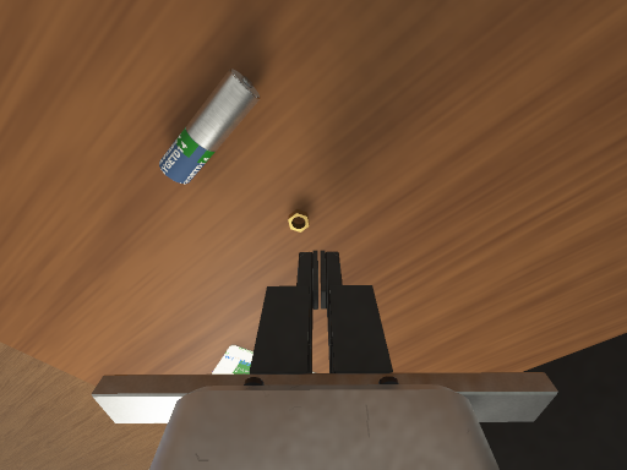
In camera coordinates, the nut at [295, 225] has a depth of 14.5 cm.
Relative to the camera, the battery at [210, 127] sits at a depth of 10.9 cm.
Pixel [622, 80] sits 11.3 cm from the camera.
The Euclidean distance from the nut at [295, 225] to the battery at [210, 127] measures 6.0 cm.
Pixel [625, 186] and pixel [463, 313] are 10.3 cm apart.
